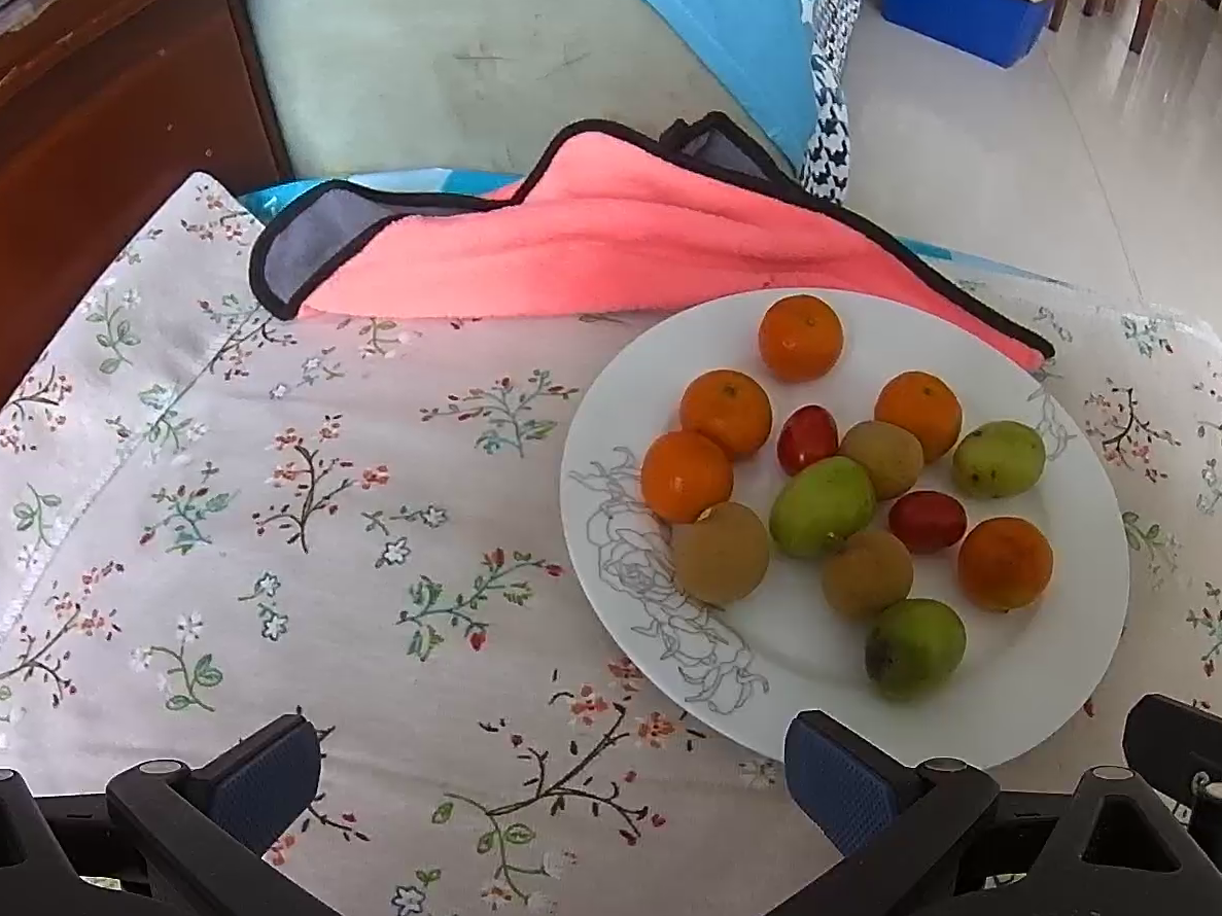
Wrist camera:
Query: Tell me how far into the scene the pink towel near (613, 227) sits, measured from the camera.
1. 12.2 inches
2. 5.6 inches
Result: 1. 12.2 inches
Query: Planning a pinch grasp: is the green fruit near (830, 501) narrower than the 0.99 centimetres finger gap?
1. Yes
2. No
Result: 2. No
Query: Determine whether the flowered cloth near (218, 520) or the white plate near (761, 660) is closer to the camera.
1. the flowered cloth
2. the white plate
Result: 2. the white plate
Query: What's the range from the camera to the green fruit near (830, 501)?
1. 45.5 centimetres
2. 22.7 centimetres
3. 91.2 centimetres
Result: 2. 22.7 centimetres
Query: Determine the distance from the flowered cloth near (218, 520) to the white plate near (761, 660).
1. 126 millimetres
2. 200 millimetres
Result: 2. 200 millimetres
